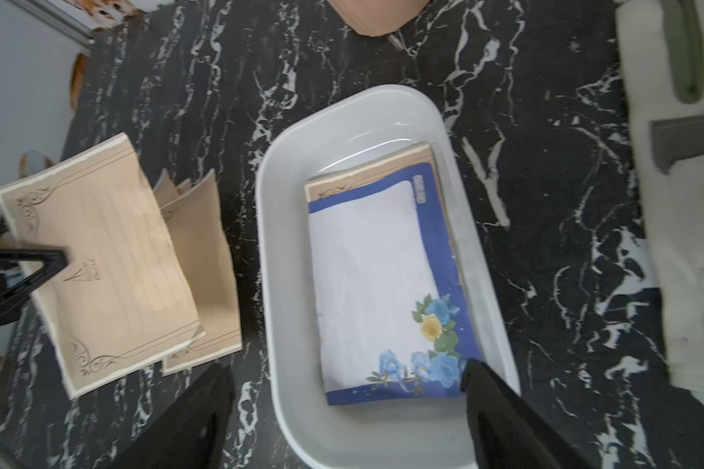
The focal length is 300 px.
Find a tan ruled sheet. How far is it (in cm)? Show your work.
Location: (116, 307)
Edges: (60, 163), (139, 368)
Span in pixels = sqrt((139 - 60)^2 + (368 - 163)^2) = 220 px
Actual span: about 18.3 cm
Distance from the camera = focal length * actual span / span in pixels = 300 * 18.3 / 220 = 25.0 cm
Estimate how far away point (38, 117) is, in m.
0.586
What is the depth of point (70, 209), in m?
0.261
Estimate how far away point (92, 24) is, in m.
0.611
